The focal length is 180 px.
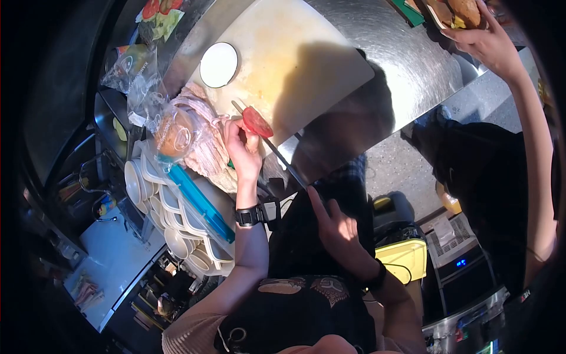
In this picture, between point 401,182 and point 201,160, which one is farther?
point 401,182

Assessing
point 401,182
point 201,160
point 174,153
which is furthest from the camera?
point 401,182

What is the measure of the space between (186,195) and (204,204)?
1.86 inches

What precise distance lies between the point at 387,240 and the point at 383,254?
7.3cm

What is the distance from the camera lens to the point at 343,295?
24.8 cm

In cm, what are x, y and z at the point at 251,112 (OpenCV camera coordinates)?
(-7.2, -12.6, 31.8)

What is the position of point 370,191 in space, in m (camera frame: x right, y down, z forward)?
(0.559, 0.081, 1.169)

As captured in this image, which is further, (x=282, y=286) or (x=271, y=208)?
(x=271, y=208)

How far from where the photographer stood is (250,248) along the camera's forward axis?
0.344m

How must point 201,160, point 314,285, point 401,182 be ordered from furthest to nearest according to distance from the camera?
point 401,182, point 201,160, point 314,285

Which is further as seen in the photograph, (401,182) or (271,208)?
(401,182)

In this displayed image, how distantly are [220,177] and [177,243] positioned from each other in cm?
29.2

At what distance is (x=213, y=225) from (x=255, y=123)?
24.2 cm

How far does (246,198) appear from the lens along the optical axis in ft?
1.115

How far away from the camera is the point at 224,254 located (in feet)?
1.415

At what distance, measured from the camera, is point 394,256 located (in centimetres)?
72.0

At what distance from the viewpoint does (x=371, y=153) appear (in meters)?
1.057

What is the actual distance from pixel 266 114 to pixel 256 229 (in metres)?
0.232

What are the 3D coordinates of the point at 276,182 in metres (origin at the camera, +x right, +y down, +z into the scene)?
(-0.031, 0.008, 0.422)

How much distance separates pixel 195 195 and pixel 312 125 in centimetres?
29.3

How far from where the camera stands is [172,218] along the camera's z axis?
0.353 m

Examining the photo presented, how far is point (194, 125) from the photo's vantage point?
32.1 centimetres

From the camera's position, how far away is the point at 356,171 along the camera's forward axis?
2.374ft
